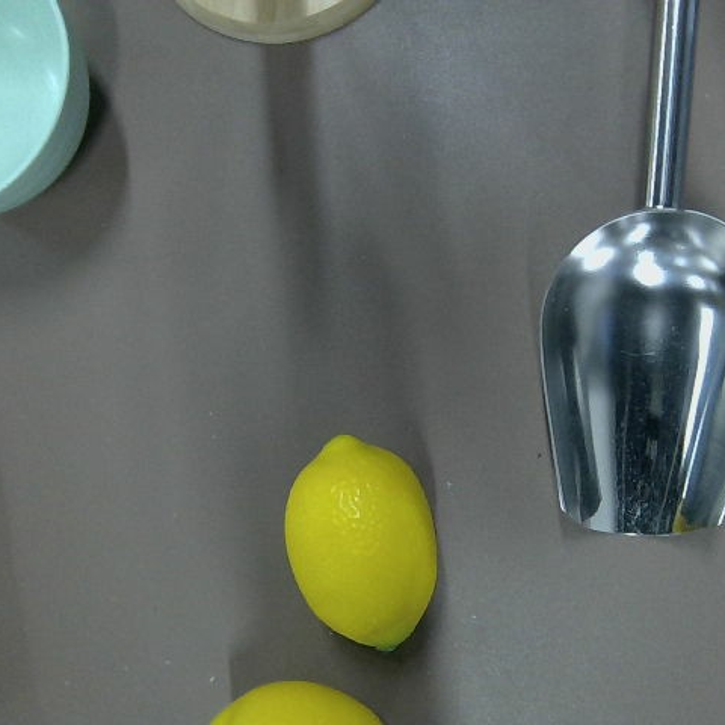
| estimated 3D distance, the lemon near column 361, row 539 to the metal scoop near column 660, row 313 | 158 millimetres |
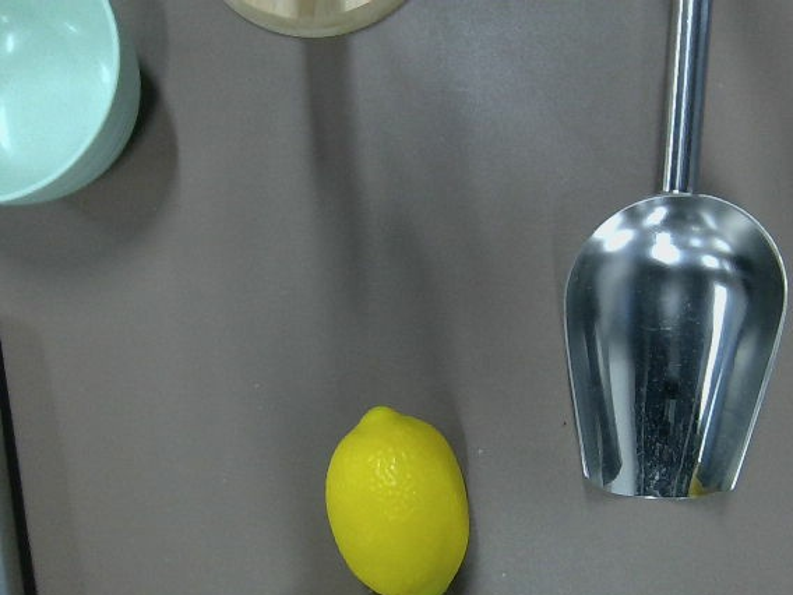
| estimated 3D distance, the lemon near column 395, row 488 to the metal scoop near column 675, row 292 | 154 millimetres |
